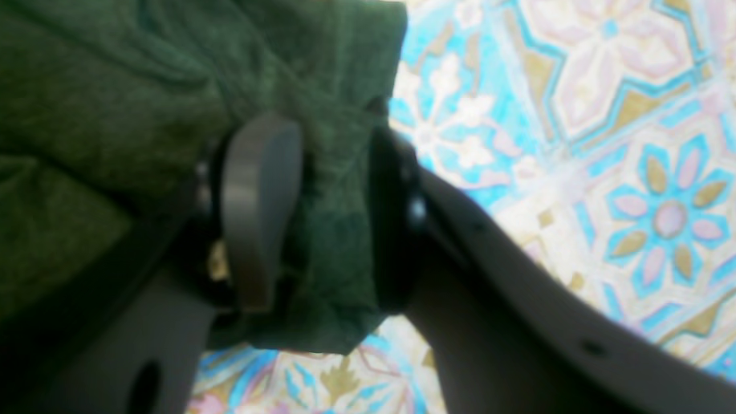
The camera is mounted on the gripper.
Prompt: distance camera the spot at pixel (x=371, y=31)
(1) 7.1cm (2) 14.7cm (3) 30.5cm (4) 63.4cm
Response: (2) 14.7cm

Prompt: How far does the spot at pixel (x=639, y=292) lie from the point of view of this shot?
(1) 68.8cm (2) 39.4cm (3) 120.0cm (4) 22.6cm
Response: (4) 22.6cm

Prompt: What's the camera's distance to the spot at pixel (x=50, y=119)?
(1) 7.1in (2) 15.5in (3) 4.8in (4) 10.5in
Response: (3) 4.8in

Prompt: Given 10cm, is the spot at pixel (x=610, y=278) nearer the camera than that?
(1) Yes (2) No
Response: (2) No

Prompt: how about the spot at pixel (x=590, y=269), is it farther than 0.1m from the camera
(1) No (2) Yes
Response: (2) Yes

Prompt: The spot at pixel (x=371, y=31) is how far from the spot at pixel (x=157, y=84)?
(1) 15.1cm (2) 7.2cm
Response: (2) 7.2cm

